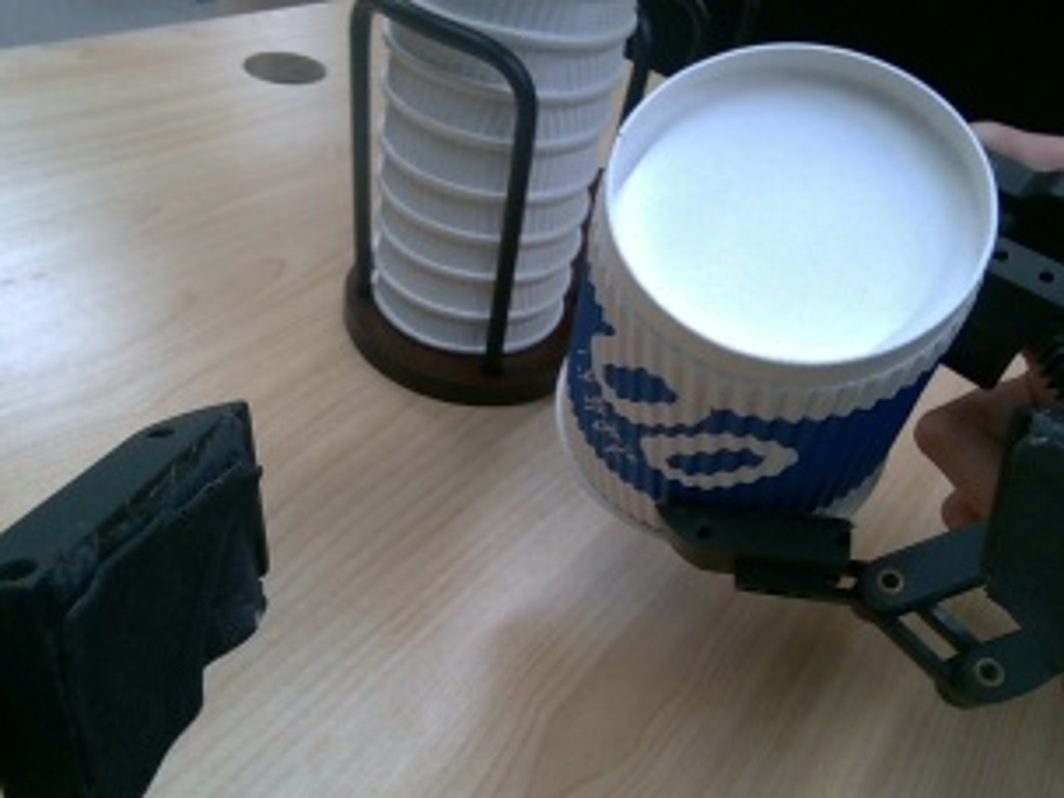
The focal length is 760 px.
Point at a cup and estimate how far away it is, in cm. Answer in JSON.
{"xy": [796, 218], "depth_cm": 12.0}
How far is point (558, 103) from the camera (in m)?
0.226
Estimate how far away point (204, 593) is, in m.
0.078
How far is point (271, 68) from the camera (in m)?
0.469
